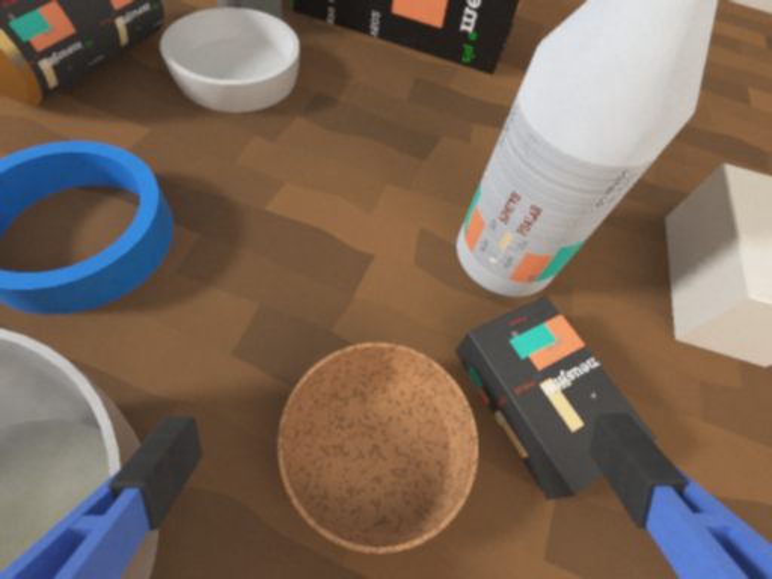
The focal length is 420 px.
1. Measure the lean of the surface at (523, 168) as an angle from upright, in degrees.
0
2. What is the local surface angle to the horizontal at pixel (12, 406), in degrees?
74
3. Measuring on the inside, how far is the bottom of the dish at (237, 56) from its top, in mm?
18
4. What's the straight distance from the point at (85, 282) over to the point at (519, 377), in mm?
198
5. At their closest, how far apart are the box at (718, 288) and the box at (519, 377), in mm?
70
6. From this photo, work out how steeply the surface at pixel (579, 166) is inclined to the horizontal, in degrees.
90
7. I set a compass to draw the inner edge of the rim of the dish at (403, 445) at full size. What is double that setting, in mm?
75
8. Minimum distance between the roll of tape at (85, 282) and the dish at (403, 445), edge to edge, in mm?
104
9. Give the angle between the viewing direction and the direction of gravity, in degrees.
31
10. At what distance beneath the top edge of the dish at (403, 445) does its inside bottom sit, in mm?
21
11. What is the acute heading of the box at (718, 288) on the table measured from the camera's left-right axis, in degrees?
74
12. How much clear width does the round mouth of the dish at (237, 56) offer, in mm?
81
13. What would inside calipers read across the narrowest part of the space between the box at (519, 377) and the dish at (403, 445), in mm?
18
